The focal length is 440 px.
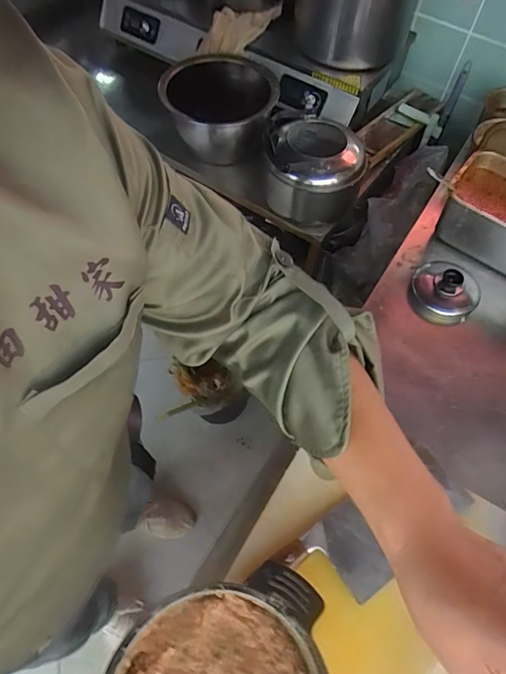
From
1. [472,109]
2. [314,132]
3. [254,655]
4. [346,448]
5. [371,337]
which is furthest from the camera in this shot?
[472,109]

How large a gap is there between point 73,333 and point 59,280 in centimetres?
2.9

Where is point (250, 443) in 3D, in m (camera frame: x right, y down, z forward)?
(-0.007, 0.359, 1.494)

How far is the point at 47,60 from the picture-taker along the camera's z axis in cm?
20.2

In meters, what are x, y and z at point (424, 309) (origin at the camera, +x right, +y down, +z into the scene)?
(0.321, -0.052, 0.832)

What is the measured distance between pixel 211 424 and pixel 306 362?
1.234 m

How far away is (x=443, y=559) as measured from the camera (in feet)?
0.886

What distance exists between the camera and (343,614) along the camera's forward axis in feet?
1.942

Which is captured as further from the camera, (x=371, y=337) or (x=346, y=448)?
(x=371, y=337)

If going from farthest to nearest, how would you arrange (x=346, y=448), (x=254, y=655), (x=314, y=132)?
1. (x=314, y=132)
2. (x=254, y=655)
3. (x=346, y=448)

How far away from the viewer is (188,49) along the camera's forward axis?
120.1cm

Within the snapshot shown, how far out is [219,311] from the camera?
1.144 feet

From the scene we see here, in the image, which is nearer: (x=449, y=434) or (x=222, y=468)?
(x=449, y=434)

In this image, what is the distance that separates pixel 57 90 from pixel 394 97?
1.240m

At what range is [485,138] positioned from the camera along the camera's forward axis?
0.857 meters

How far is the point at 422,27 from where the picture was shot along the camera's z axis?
3.682ft

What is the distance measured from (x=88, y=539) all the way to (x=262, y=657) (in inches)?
10.09

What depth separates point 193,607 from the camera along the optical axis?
494 mm

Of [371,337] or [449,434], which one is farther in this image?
[449,434]

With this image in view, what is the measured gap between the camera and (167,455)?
147.8 centimetres

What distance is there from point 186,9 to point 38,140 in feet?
4.132

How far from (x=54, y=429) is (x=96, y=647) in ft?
4.018

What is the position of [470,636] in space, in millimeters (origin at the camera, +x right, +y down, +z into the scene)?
(119, 164, 243)
